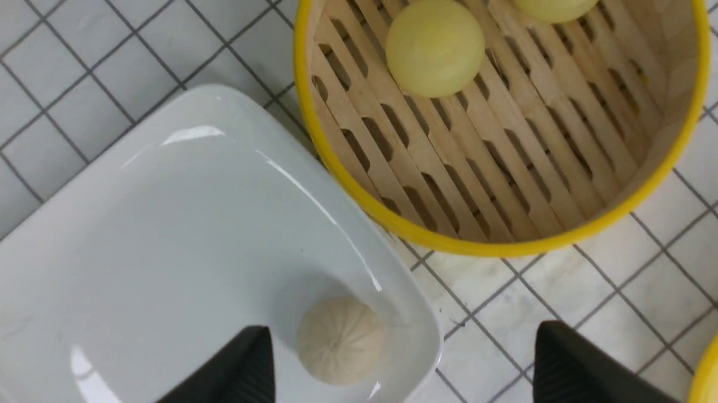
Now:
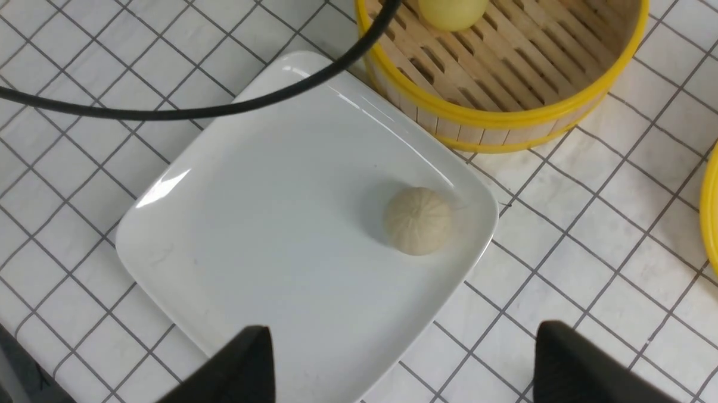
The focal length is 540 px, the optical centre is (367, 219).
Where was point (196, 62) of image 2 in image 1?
[88, 65]
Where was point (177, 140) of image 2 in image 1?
[54, 171]
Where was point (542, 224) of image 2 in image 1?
[497, 356]
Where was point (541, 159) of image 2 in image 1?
[513, 273]
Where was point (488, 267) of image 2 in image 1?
[422, 400]
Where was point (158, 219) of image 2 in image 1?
[16, 284]
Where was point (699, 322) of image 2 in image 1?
out of view
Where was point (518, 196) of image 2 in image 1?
[474, 315]
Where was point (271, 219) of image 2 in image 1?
[161, 302]
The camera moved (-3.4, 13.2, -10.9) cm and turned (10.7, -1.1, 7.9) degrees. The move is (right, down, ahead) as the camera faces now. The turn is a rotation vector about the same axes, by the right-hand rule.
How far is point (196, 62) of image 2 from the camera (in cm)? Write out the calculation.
Match in image 1: (88, 65)
Lens distortion: small
Corrected for the turn = (88, 65) rotated by (-10.7, 1.1, -7.9) degrees = (98, 207)
Shift in y = 207 - 62 = 145 px
Pixels from centre = 207 - 219 = -12 px
Depth = (focal length × move down - pixels from centre × move ahead) / shift = (540 × 13.2 - (-12) × (-10.9)) / 145 = (7128 - 130.8) / 145 = 6997.2 / 145 = 48.3 cm
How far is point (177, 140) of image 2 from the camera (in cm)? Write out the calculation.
Match in image 1: (54, 171)
Lens distortion: small
Corrected for the turn = (54, 171) rotated by (-10.7, 1.1, -7.9) degrees = (69, 315)
Shift in y = 315 - 140 = 175 px
Pixels from centre = 315 - 219 = 96 px
Depth = (focal length × move down - pixels from centre × move ahead) / shift = (540 × 13.2 - 96 × (-10.9)) / 175 = (7128 - (-1046.4)) / 175 = 8174.4 / 175 = 46.7 cm
